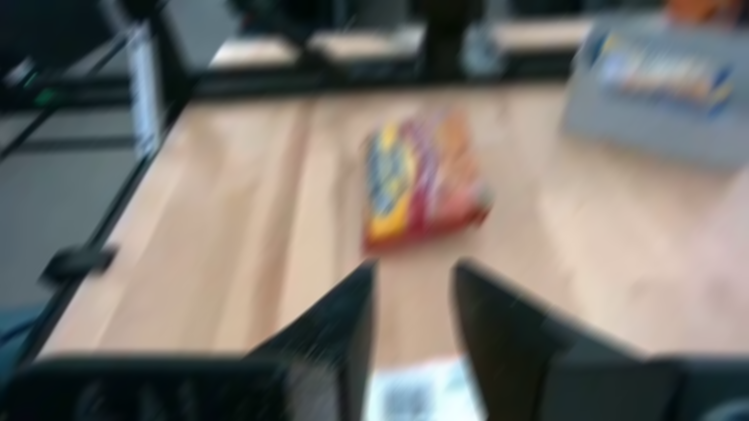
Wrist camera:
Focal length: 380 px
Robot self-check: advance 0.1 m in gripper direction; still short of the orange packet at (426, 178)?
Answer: Yes.
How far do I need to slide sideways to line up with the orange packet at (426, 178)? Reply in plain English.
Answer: Roughly 0.032 m right.
